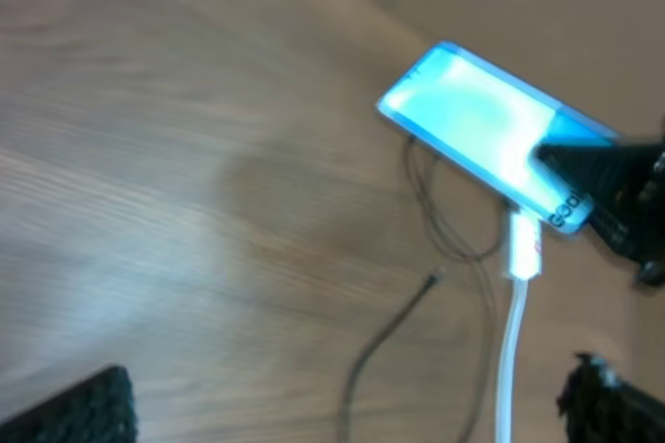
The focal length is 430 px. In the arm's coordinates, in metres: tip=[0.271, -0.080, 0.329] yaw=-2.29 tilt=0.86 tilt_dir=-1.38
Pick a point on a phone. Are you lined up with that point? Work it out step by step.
Phone: at (461, 104)
Going straight down, the gripper lands at: (107, 334)
Offset right in the picture ~ 0.169 m
Offset up in the picture ~ 0.160 m
Picture right, in the arm's axes = (cos(yaw), sin(yaw)) = (cos(-2.29), sin(-2.29)) = (-0.659, -0.752)
Picture up, in the arm's axes = (-sin(yaw), cos(yaw)) = (0.752, -0.659)
Move = offset right * picture right + offset up * picture up = 0.169 * (-0.659, -0.752) + 0.160 * (0.752, -0.659) = (0.009, -0.233) m
New position = tip + move = (0.271, -0.080) + (0.009, -0.233) = (0.280, -0.313) m
Distance to move = sqrt(0.009**2 + (-0.233)**2) = 0.233 m
Lined up (within 0.02 m)? 0.233 >= 0.02, so no
